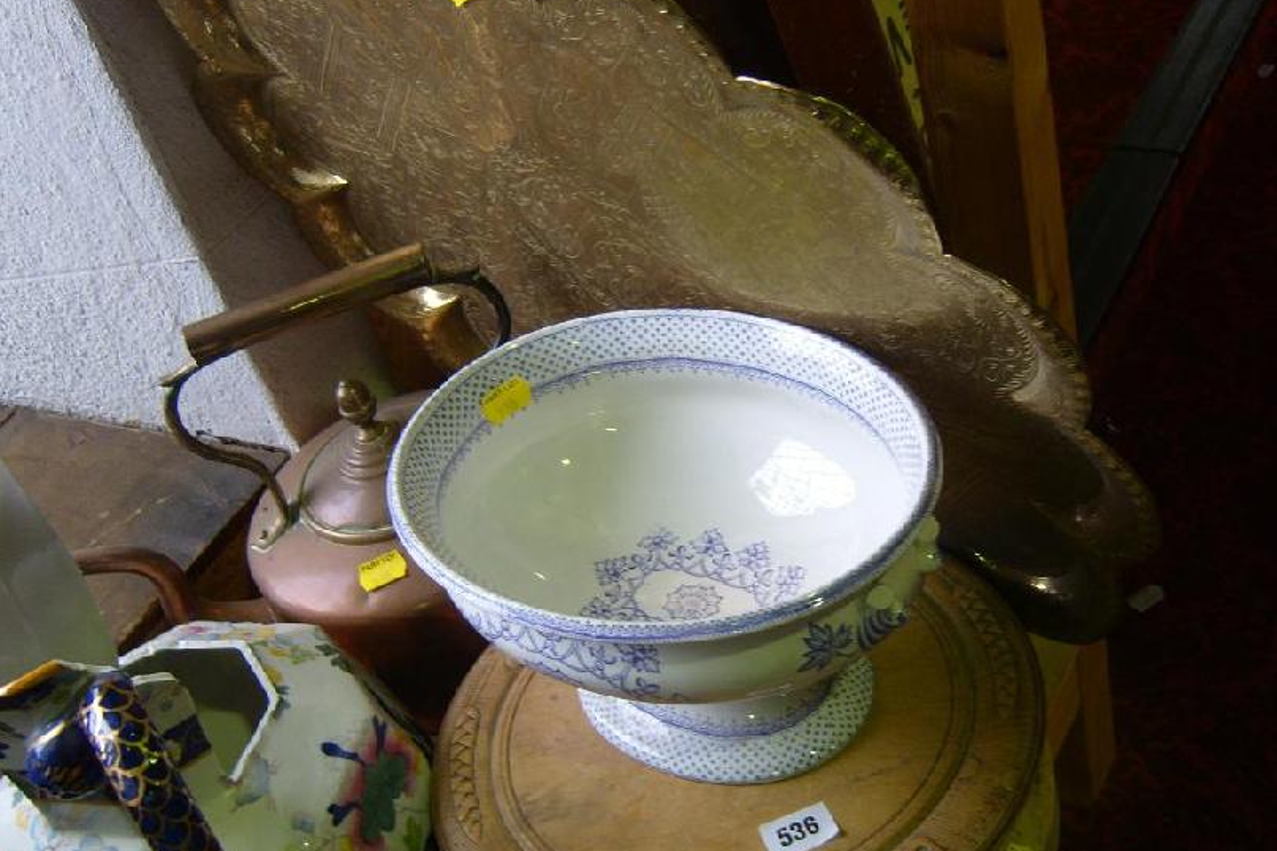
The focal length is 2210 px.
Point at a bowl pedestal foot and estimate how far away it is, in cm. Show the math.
Location: (739, 729)
Opposite edges: (606, 739), (869, 714)
Apparent size = sqrt((869 - 606)**2 + (739 - 714)**2) = 264 px
Actual size ~ 12.3 cm
Depth = focal length * actual size / apparent size = 2210 * 12.3 / 264 = 103.0 cm
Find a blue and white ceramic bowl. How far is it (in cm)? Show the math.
Location: (676, 505)
Opposite edges: (390, 480), (934, 529)
Apparent size = sqrt((934 - 390)**2 + (529 - 480)**2) = 546 px
Actual size ~ 26.3 cm
Depth = focal length * actual size / apparent size = 2210 * 26.3 / 546 = 106.5 cm
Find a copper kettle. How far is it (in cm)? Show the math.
Location: (342, 495)
Opposite edges: (295, 288), (423, 725)
Apparent size = sqrt((423 - 295)**2 + (725 - 288)**2) = 455 px
Actual size ~ 23.2 cm
Depth = focal length * actual size / apparent size = 2210 * 23.2 / 455 = 112.7 cm
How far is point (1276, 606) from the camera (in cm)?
153.2
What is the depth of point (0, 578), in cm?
101.1
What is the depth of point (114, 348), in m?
1.253
